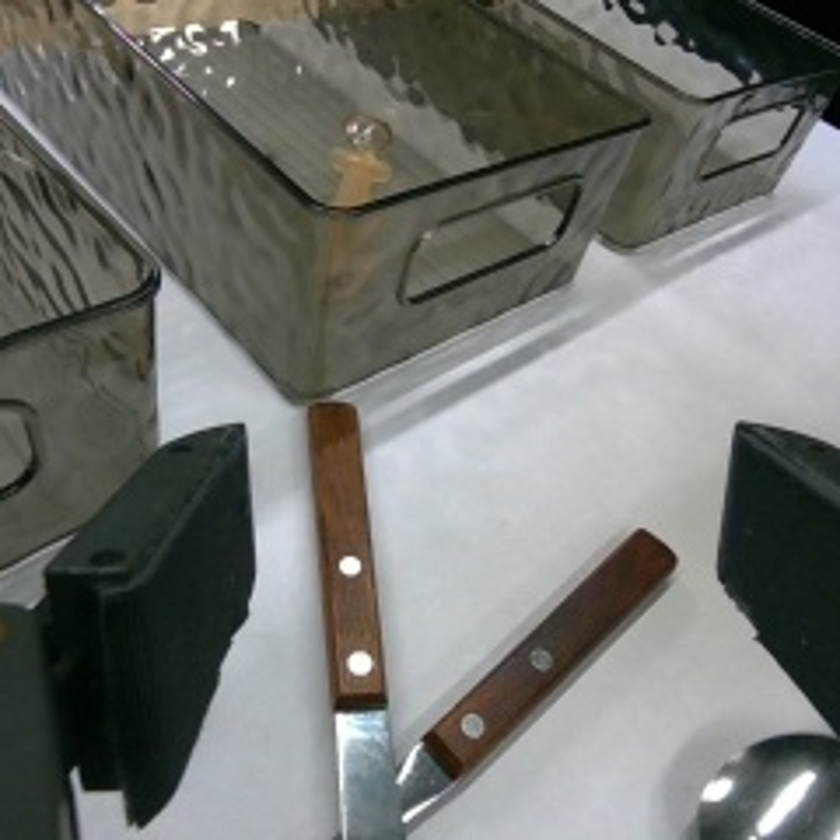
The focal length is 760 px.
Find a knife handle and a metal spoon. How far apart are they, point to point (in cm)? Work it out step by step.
Knife handle: at (498, 705), depth ≈ 18.7 cm
Metal spoon: at (792, 792), depth ≈ 17.6 cm
Gap across the image ≈ 7.0 cm
Depth gap = 18.7 - 17.6 = 1.1 cm
Straight-line distance = sqrt(gap across the image^2 + depth gap^2) = sqrt(7.0^2 + 1.1^2) = 7.1 cm
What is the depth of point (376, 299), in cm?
23.1
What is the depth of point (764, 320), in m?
0.344
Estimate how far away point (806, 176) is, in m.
0.456
